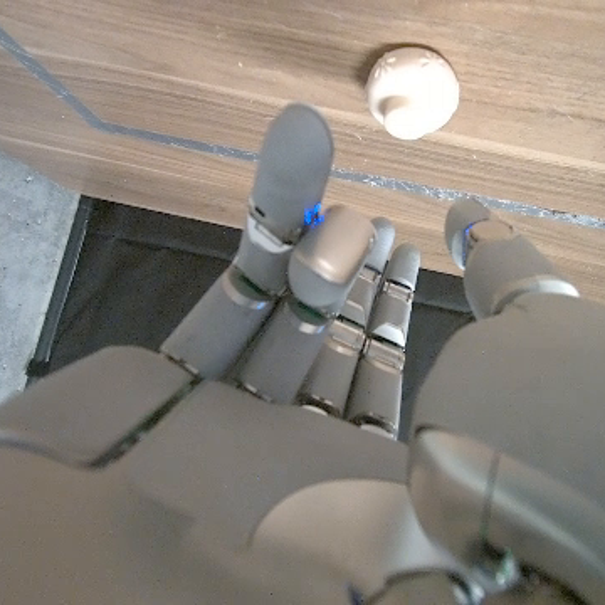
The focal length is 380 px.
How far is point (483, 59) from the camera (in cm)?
18.5
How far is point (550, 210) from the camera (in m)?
0.318
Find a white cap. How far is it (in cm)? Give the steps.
Location: (414, 86)
Edge pixels: (367, 93), (457, 93)
Apparent span = 457 - 367 = 90 px
Real span ≈ 4.7 cm
Depth = focal length * real span / apparent span = 380 * 4.7 / 90 = 19.8 cm
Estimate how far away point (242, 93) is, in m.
0.254
